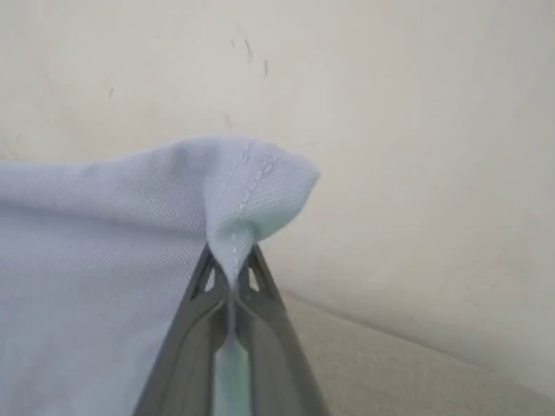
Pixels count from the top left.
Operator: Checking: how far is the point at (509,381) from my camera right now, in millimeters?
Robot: 395 millimeters
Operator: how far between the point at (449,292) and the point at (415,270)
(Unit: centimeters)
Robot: 5.1 centimeters
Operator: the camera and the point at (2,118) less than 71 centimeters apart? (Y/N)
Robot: Y
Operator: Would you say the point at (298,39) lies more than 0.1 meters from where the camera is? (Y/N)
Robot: Y
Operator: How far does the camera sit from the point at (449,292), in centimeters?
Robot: 45.0 centimeters
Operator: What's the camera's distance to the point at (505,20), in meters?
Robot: 0.261 meters
